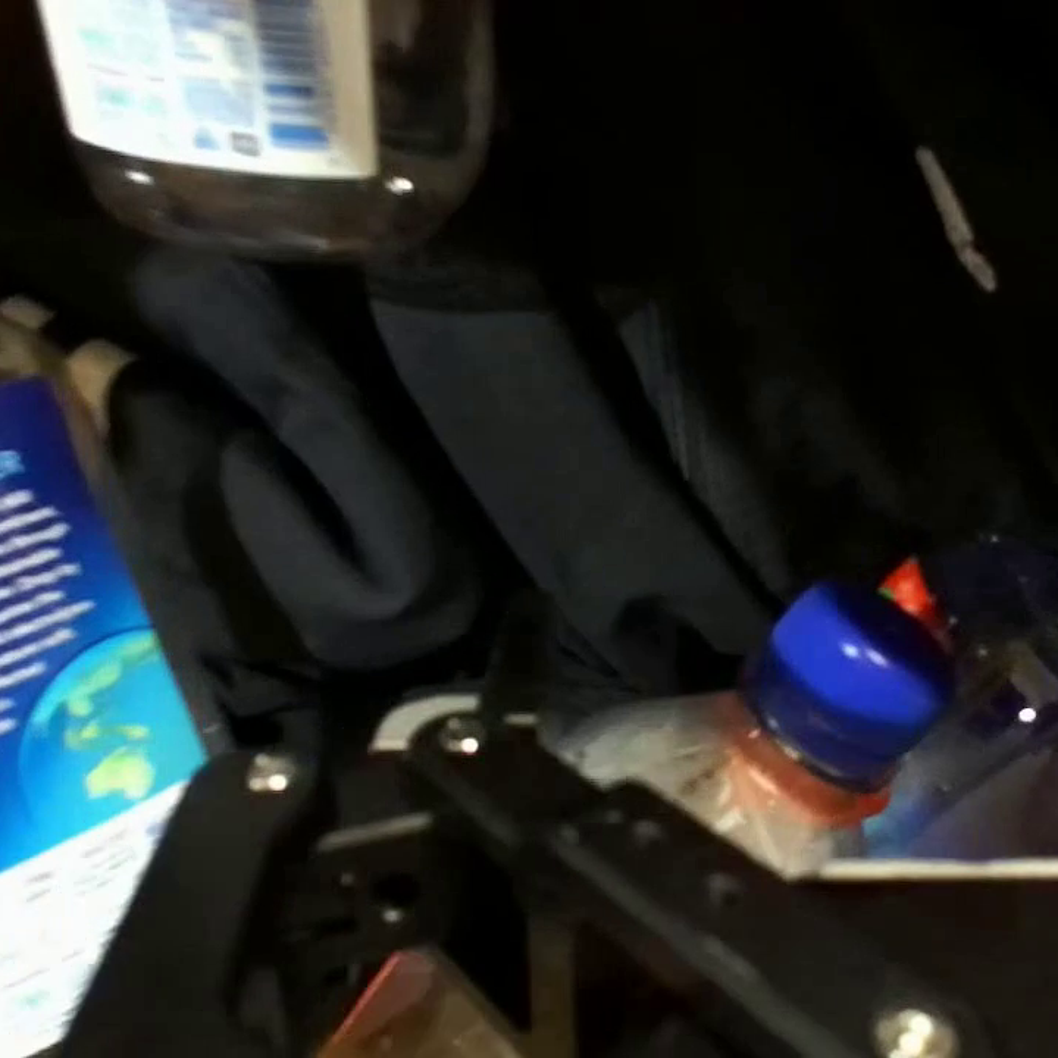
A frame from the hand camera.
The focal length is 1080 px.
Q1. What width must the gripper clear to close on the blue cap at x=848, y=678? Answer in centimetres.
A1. 3.0 cm

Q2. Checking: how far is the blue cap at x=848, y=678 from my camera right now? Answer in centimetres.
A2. 17.7 cm

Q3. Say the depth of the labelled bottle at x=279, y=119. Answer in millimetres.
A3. 155 mm

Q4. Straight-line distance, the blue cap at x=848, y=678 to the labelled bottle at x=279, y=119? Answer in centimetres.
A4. 12.1 cm

